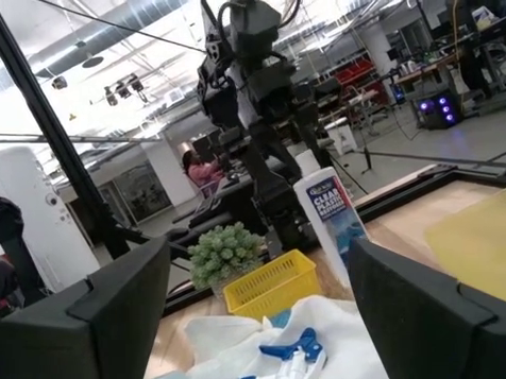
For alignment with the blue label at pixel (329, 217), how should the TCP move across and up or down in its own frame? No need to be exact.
Right by 0.12 m; down by 0.13 m
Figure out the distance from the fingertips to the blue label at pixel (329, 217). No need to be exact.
About 0.35 m
